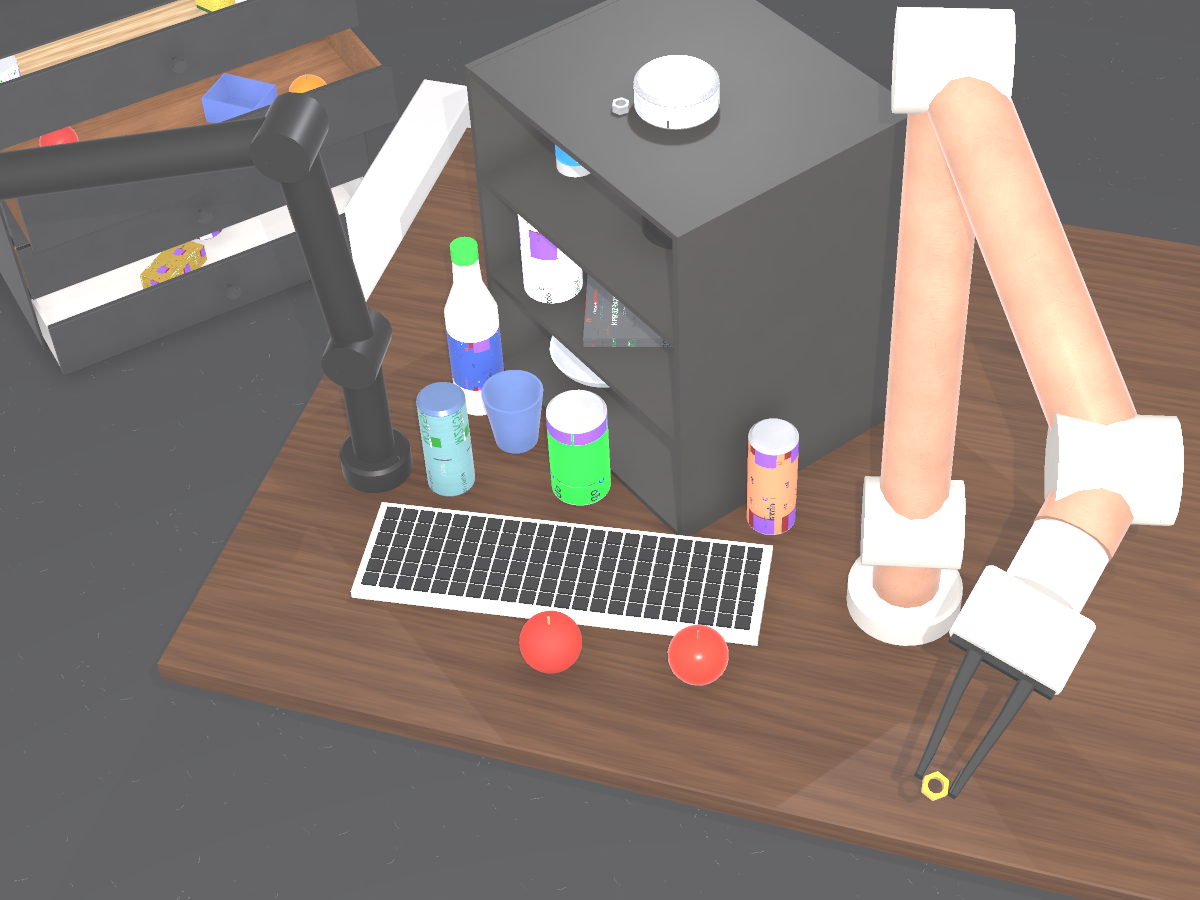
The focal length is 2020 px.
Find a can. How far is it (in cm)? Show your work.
Location: (676, 92)
Opposite edges: (634, 92), (719, 92)
Size in pixels = 719 − 634 = 85 px
Real size ≈ 8.3 cm
Distance = focal length × real size ÷ size in pixels = 2020 × 8.3 ÷ 85 = 197.2 cm
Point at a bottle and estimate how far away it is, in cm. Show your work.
Location: (471, 326)
Opposite edges: (446, 329), (498, 323)
Size in pixels = √((498 − 446)² + (329 − 323)²) = 52 px
Real size ≈ 5.9 cm
Distance = focal length × real size ÷ size in pixels = 2020 × 5.9 ÷ 52 = 229.2 cm
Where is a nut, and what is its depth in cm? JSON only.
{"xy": [620, 106], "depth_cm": 200.7}
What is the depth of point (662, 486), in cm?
223.2
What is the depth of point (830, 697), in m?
2.032
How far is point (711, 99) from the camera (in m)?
1.979
